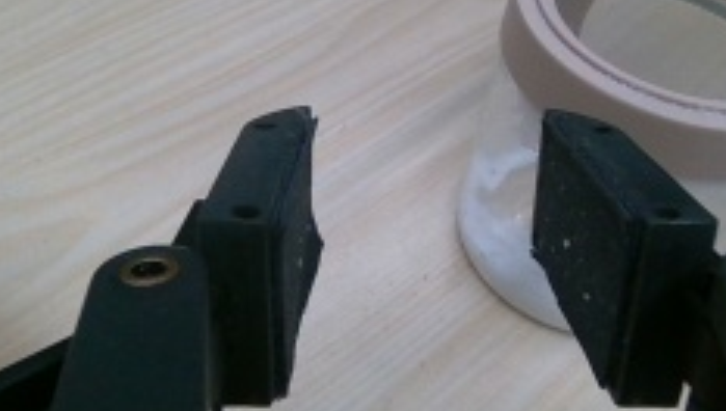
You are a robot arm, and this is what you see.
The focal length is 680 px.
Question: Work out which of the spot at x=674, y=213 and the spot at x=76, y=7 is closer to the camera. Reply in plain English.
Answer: Of the spot at x=76, y=7 and the spot at x=674, y=213, the one nearer the lens is the spot at x=674, y=213.

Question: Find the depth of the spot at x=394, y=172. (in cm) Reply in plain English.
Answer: The depth of the spot at x=394, y=172 is 24.0 cm.

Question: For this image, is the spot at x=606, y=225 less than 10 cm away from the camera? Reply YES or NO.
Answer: YES.

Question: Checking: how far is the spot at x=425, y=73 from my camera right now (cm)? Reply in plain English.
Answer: The spot at x=425, y=73 sits 27.3 cm from the camera.

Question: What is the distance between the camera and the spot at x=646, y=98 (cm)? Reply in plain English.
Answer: Looking through the camera, the spot at x=646, y=98 is about 13.7 cm away.

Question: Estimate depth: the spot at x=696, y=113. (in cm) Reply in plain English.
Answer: Along the camera's viewing axis, the spot at x=696, y=113 is 13.5 cm out.

